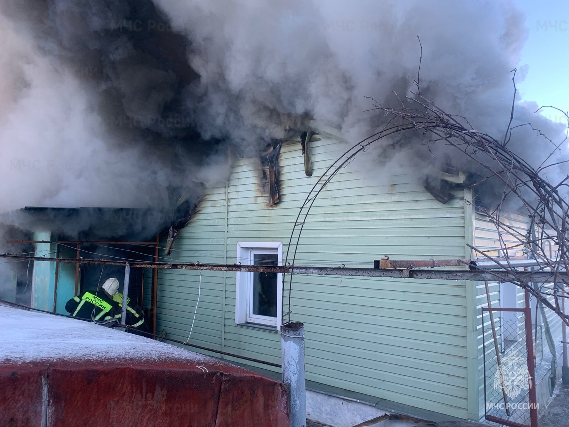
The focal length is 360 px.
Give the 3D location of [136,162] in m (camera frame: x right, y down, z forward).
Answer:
(-2.88, -0.99, 6.94)

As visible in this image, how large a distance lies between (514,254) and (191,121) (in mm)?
5898

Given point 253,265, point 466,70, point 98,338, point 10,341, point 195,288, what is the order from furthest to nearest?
point 195,288, point 466,70, point 253,265, point 98,338, point 10,341

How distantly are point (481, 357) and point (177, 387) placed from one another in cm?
355

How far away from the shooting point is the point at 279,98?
17.5ft

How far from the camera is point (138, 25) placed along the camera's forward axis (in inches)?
250

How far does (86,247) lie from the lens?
7082mm

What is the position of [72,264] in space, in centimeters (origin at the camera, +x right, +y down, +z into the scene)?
(-404, 96, 677)

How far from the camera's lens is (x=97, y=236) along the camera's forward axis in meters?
7.13

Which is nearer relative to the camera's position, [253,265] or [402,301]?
[253,265]

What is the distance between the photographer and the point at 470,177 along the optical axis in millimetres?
3668

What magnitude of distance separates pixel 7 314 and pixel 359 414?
368cm

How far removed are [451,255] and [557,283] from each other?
2.37m

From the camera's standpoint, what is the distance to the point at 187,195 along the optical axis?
6.57 metres

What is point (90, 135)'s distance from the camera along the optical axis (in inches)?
278

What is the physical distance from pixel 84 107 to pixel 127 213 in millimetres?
2342

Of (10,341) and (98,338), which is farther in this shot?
(98,338)

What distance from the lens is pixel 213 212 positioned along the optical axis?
250 inches

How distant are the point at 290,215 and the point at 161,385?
13.1ft

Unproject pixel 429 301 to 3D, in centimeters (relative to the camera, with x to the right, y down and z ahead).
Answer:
(161, 98, 396)

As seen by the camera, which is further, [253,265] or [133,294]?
[133,294]

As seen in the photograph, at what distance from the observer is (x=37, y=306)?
21.2 feet

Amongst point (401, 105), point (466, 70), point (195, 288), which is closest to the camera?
point (466, 70)
